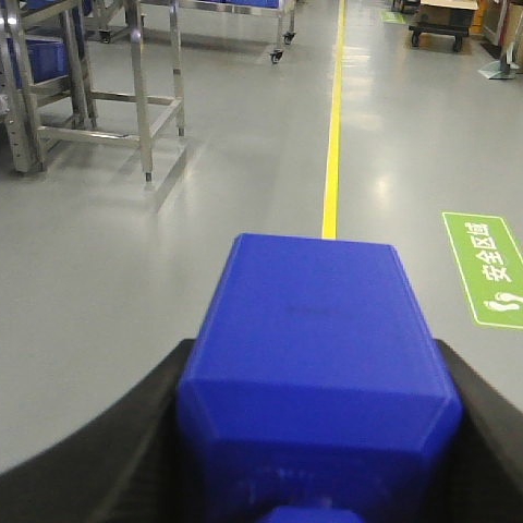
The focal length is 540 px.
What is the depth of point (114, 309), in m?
1.631
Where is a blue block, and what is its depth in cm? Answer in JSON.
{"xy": [315, 328], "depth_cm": 10.6}
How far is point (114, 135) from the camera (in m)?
2.328
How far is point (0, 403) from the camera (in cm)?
130.4
